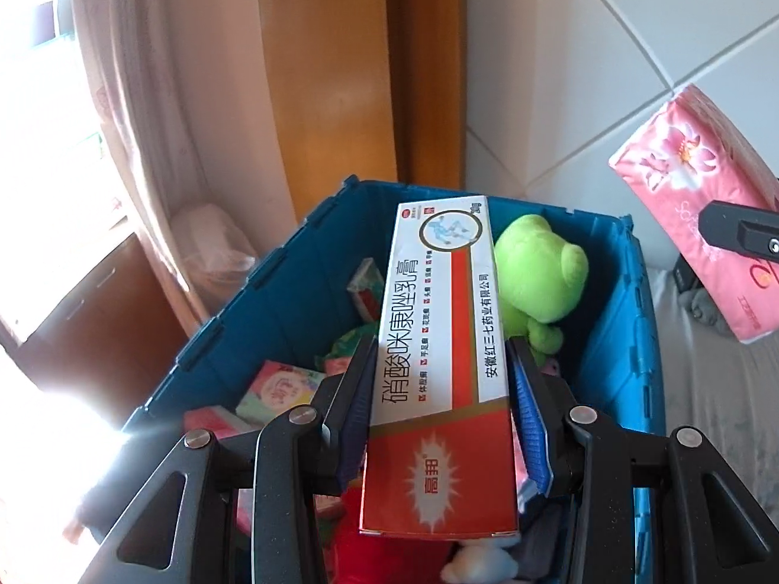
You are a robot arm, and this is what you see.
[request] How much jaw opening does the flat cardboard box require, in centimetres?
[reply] The flat cardboard box is roughly 3.9 cm across.
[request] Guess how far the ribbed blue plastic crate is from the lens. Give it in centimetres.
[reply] Along the camera's viewing axis, the ribbed blue plastic crate is 34.0 cm out.
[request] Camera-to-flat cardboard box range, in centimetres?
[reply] Relative to the camera, the flat cardboard box sits at a depth of 10.9 cm.
